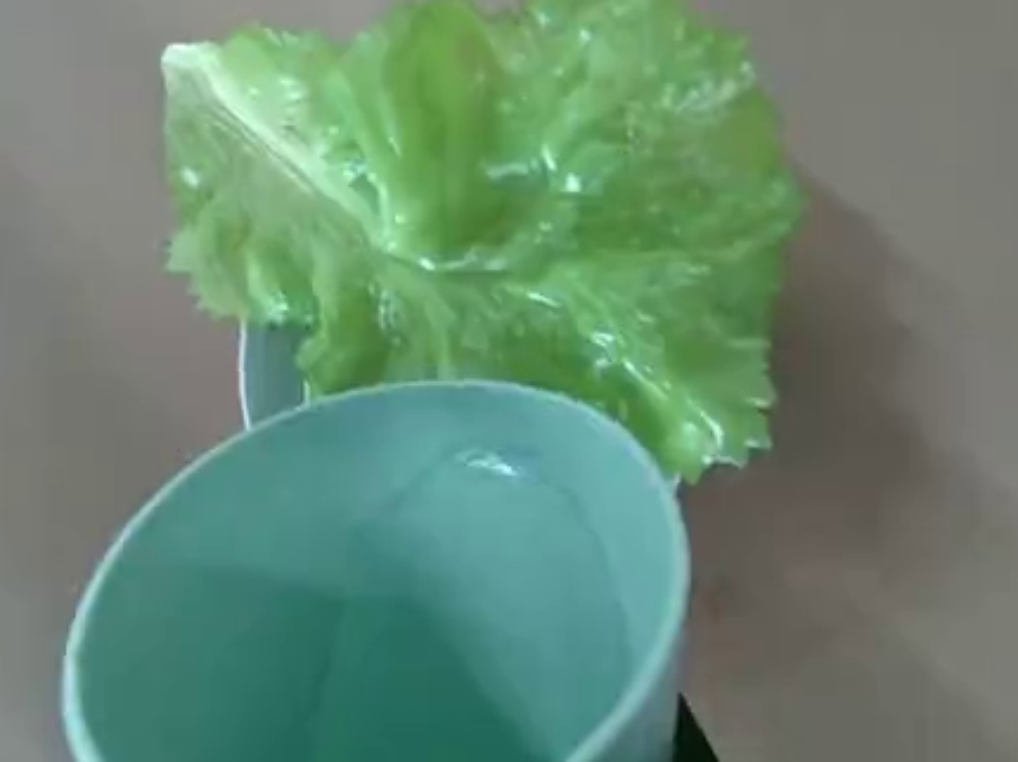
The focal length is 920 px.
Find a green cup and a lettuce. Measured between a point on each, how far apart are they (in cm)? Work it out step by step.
Green cup: pixel (382, 633), depth: about 15.2 cm
Lettuce: pixel (503, 195), depth: about 19.4 cm
Gap across the image: about 8.3 cm
Depth gap = 19.4 - 15.2 = 4.2 cm
Distance = sqrt(gap across the image^2 + depth gap^2) = sqrt(8.3^2 + 4.2^2) = 9.3 cm
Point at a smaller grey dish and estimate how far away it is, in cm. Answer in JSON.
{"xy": [268, 372], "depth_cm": 23.3}
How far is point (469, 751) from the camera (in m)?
0.160
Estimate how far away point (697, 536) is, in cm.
22.8
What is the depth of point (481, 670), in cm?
15.6
